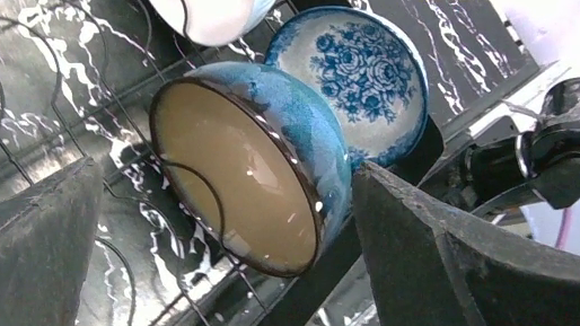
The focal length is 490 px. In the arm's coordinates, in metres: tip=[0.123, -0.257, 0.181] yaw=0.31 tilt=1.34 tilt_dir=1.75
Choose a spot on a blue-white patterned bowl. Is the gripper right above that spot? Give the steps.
Blue-white patterned bowl: at (340, 46)
Spot straight below the gripper: (89, 249)
Gap right in the image ≈ 0.149 m
Gap up in the image ≈ 0.148 m
Image right, in the arm's axes = (cos(yaw), sin(yaw)) = (cos(0.31), sin(0.31)) = (0.952, 0.305)
Image up, in the arm's axes = (-sin(yaw), cos(yaw)) = (-0.305, 0.952)
Move = gap right · image right + gap up · image up = 0.149 · (0.952, 0.305) + 0.148 · (-0.305, 0.952) = (0.097, 0.186) m
Goal = tip + move = (0.123, -0.257) + (0.097, 0.186) = (0.220, -0.071) m
Distance to move = √(0.097² + 0.186²) = 0.210 m
Lined up (within 0.02 m)? 0.210 ≥ 0.02, so no
